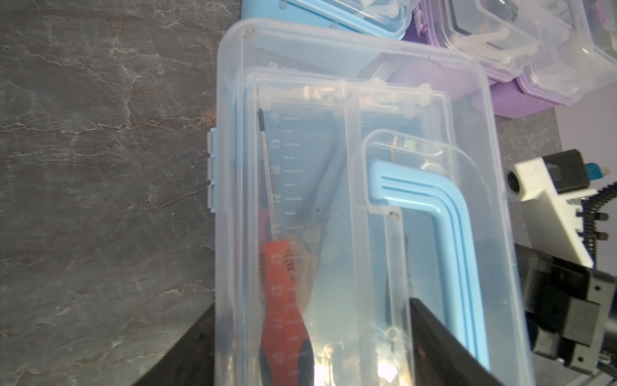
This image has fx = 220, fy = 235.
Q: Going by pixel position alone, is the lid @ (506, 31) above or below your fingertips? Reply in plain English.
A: In the camera image, the lid @ (506, 31) is above the fingertips.
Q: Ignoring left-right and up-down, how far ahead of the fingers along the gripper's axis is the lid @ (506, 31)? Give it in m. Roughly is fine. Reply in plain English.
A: Projected onto the approach axis, the distance from the fingertips to the lid @ (506, 31) comes to 0.21 meters.
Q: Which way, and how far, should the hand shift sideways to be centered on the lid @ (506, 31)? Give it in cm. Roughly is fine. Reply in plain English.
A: The left/right displacement of the lid @ (506, 31) relative to the tool tip is 21 centimeters to the right.
